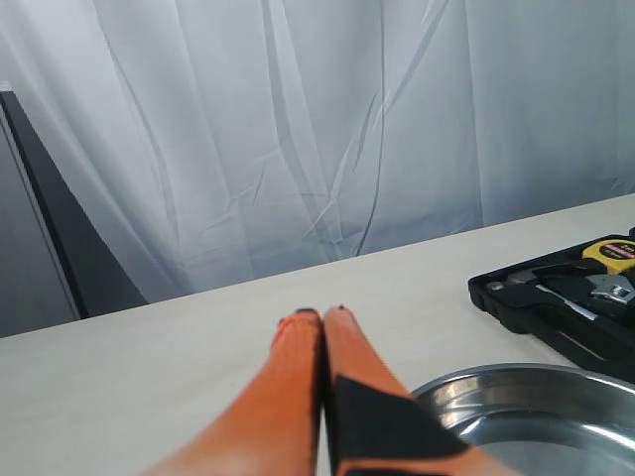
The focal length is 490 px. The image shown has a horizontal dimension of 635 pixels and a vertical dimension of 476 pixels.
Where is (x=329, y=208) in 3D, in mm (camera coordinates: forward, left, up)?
(726, -21, 11)

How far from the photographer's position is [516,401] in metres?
0.34

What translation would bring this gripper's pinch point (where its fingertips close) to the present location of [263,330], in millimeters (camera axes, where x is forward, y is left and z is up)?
(411, 58, -93)

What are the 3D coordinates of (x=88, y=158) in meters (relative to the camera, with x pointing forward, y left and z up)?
(0.659, 0.304, 0.077)

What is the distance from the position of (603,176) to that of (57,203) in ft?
2.76

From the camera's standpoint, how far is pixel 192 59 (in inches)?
24.81

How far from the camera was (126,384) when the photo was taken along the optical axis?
47.9 cm

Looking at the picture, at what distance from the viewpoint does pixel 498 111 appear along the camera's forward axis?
2.362 feet

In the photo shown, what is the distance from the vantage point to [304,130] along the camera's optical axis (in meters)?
0.68

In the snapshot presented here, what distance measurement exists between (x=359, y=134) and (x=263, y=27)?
0.632 feet

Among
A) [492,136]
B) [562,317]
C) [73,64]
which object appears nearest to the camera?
[562,317]

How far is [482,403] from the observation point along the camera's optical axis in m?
0.34

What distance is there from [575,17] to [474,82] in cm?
16.2

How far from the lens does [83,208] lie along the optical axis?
2.274 feet

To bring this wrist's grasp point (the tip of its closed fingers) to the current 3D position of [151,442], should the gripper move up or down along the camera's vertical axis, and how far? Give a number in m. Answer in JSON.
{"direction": "down", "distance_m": 0.149}

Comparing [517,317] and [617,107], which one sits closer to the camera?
[517,317]

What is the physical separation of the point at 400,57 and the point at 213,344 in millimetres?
444

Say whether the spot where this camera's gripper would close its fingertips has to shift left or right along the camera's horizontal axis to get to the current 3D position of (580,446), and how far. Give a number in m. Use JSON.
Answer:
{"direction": "right", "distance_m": 0.166}

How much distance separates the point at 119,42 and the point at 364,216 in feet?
1.33

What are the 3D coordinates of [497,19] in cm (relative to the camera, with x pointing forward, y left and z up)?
(67.0, -24.7, 26.7)

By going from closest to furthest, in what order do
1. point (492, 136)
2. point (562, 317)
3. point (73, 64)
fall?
point (562, 317)
point (73, 64)
point (492, 136)

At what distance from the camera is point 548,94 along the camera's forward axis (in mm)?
722

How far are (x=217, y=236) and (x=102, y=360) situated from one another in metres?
0.24

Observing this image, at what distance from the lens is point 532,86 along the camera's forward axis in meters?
0.71

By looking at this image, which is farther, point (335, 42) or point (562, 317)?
point (335, 42)

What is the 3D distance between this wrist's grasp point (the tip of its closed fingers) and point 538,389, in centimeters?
27.7
